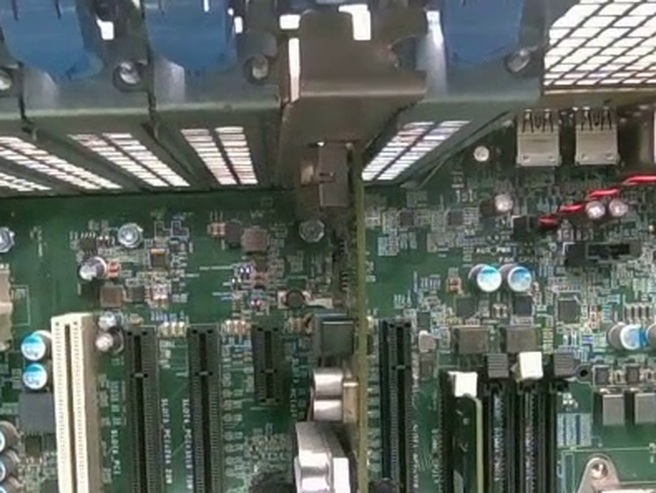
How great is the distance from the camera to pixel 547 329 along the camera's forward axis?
216mm

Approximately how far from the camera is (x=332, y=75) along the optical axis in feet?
0.327

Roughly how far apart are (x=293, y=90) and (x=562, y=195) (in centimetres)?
14.1

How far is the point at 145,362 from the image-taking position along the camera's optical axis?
20.3 cm

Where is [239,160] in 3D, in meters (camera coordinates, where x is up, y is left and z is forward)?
(0.020, 0.021, 0.155)

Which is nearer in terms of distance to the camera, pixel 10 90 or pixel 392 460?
pixel 10 90

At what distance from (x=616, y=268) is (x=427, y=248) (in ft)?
0.206

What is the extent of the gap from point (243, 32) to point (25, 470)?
16.8 centimetres

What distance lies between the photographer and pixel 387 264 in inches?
8.40

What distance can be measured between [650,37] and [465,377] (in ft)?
0.330

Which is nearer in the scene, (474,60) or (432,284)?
(474,60)

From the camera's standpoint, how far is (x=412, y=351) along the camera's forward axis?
21.3cm

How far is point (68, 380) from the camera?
193 mm

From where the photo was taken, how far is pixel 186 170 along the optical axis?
165mm

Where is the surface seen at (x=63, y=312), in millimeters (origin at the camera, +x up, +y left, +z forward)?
(-21, 85, 205)

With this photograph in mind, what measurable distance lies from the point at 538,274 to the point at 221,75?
14.7 cm

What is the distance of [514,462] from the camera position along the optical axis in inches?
8.35

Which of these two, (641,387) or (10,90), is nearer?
(10,90)

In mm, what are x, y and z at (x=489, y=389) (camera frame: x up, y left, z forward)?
(-44, -49, 200)

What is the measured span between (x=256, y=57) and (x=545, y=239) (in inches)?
5.67

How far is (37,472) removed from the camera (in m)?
0.202
